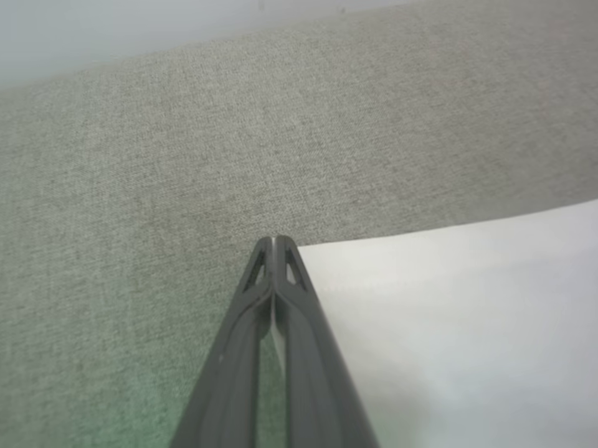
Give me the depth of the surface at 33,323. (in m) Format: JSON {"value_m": 0.085}
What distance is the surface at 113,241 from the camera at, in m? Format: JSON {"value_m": 0.099}
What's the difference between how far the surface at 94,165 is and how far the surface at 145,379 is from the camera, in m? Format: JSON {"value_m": 0.031}
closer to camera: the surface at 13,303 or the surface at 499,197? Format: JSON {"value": "surface at 13,303"}
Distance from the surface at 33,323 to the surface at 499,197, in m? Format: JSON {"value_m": 0.168}
